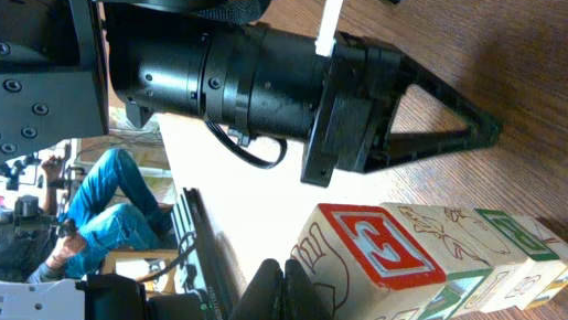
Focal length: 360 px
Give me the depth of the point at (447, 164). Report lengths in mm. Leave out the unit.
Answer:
225
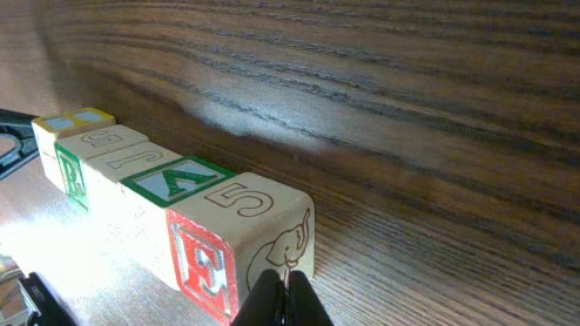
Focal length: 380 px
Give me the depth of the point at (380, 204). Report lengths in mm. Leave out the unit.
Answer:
94
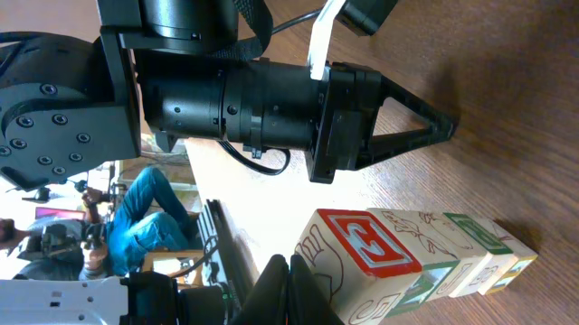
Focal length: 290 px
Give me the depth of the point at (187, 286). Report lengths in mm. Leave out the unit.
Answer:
404
